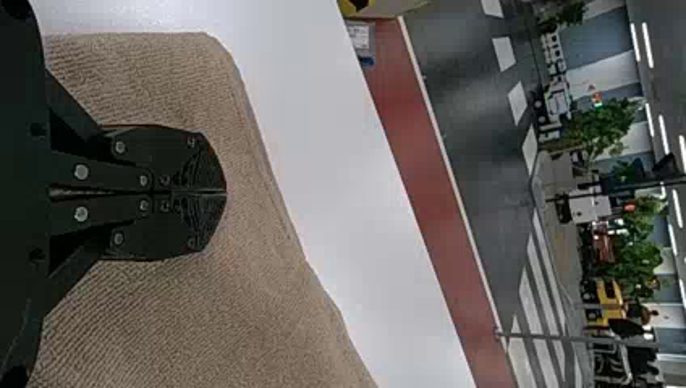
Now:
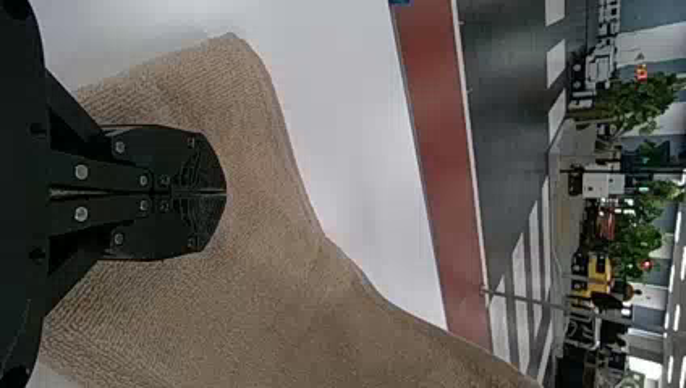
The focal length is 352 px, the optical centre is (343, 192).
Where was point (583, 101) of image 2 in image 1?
[551, 133]
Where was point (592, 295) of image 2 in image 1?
[610, 322]
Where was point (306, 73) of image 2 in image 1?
[289, 113]
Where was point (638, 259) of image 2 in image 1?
[644, 278]
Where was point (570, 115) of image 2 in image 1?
[542, 147]
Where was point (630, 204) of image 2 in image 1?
[620, 224]
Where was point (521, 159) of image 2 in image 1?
[507, 194]
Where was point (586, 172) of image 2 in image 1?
[571, 198]
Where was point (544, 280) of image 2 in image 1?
[557, 313]
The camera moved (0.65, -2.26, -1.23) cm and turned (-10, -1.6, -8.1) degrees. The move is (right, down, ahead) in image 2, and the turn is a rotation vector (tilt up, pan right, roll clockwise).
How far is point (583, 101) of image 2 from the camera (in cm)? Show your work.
Same point in image 1: (551, 133)
Lens distortion: small
With the camera's turn undone = (551, 133) rotated by (10, 1.6, 8.1) degrees = (584, 99)
Shift in y = 99 - 101 = -2 px, too small to triangulate
Depth: about 760.6 cm
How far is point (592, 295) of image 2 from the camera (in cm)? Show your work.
Same point in image 1: (610, 322)
Lens distortion: small
With the camera's turn undone = (610, 322) rotated by (10, 1.6, 8.1) degrees = (594, 293)
Shift in x = 594 - 592 = 2 px, too small to triangulate
Depth: about 807.0 cm
